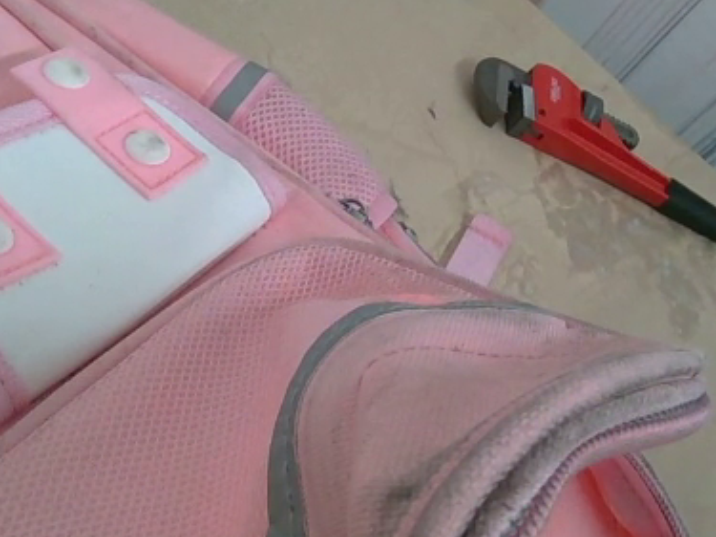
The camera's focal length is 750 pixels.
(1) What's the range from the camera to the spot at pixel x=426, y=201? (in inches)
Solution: 16.8in
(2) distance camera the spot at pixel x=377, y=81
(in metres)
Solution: 0.467m
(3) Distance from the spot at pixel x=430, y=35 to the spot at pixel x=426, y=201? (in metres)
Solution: 0.158m
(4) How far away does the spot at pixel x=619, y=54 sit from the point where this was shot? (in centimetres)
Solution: 67.9cm
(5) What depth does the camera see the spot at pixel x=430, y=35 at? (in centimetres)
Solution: 52.5cm
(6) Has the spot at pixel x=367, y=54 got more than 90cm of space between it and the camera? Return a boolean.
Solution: false
